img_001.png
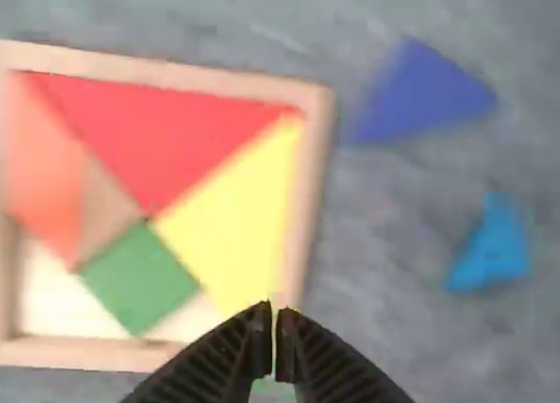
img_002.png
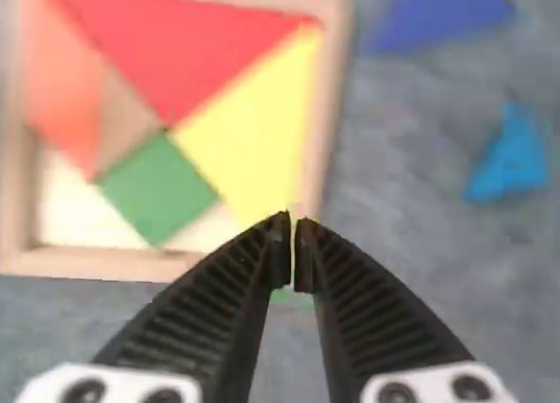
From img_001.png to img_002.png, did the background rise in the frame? yes
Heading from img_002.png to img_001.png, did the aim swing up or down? up
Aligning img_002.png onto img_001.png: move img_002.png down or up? down
